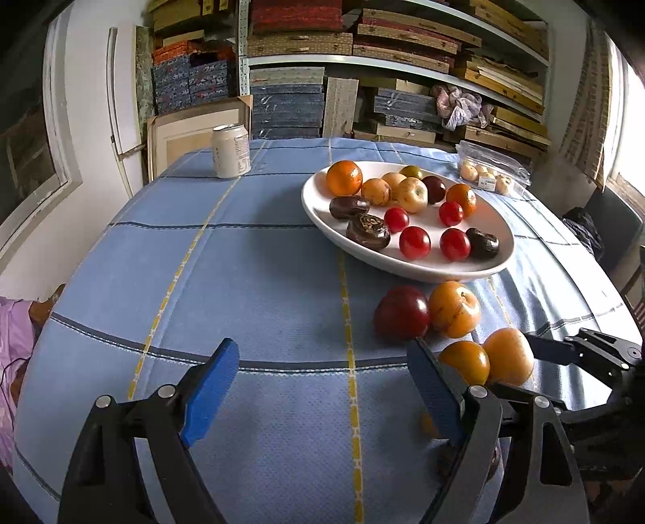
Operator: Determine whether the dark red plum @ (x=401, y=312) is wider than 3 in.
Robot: No
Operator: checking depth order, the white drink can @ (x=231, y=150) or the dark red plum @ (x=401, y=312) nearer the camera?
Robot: That would be the dark red plum.
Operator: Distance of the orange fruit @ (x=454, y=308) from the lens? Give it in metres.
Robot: The camera is 0.151 m from the orange fruit @ (x=454, y=308).
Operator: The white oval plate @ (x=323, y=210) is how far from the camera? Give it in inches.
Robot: It's 10.7 in away.
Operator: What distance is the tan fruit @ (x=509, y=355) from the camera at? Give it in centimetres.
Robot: Roughly 12.3 cm from the viewpoint.
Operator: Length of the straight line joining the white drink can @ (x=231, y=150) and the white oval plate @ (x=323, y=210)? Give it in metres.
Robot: They're about 0.203 m apart.
